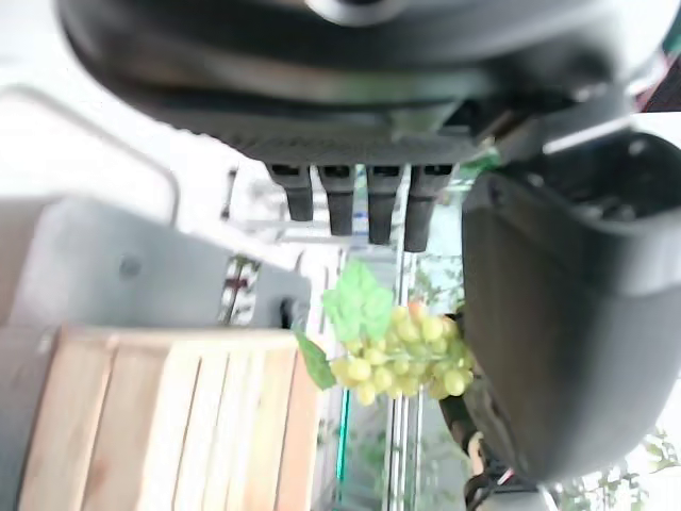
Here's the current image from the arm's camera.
### Depth comparison between the surface at (17, 243) and the surface at (487, 367): which is farther?
The surface at (17, 243).

### From where this photo was taken, how far away is the surface at (92, 481), in inches? No need to be exact.
11 inches.

### Along the viewing direction, how far away is the surface at (152, 356), in inches? No need to be exact.
11 inches.

### Which has more distance from the camera: the surface at (21, 381) or the surface at (572, 231)?
The surface at (21, 381).

### Depth reading at the surface at (135, 217), in inches? No need to be exact.
15 inches.

